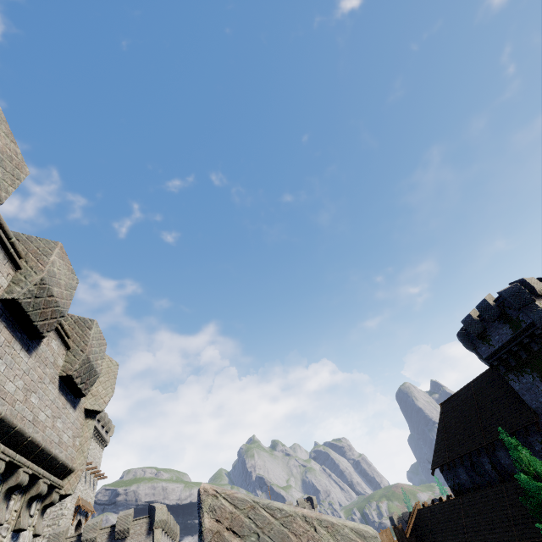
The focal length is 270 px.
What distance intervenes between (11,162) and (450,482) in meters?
43.2

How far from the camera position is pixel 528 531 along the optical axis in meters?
20.0

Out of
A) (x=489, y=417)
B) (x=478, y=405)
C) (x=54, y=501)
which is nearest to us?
(x=54, y=501)

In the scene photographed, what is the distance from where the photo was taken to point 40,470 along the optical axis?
20.3 ft

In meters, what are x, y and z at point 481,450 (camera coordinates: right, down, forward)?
(20.34, 17.39, 26.19)

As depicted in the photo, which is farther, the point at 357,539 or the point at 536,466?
the point at 536,466

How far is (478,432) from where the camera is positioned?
26812 mm

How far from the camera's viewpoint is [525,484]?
16.6 metres

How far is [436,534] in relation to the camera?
2845 centimetres

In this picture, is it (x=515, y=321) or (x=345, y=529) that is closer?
(x=345, y=529)

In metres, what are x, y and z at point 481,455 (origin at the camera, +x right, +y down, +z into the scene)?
(20.34, 17.80, 26.19)

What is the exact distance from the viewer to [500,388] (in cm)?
2605

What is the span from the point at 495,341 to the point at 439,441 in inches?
629

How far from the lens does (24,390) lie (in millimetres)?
5680

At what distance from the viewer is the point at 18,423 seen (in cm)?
535

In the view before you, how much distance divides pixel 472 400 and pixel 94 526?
4116 cm

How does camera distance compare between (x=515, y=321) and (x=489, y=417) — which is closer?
(x=515, y=321)

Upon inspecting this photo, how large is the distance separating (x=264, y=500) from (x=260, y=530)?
0.16 metres

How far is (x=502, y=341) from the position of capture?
23531 millimetres

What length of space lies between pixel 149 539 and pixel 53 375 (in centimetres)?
3300

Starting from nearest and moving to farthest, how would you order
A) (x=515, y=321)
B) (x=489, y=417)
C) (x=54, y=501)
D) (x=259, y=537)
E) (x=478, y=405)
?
(x=259, y=537) → (x=54, y=501) → (x=515, y=321) → (x=489, y=417) → (x=478, y=405)

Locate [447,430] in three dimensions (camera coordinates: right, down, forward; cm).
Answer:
(2036, 1841, 3125)

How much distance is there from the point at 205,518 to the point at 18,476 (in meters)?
6.45
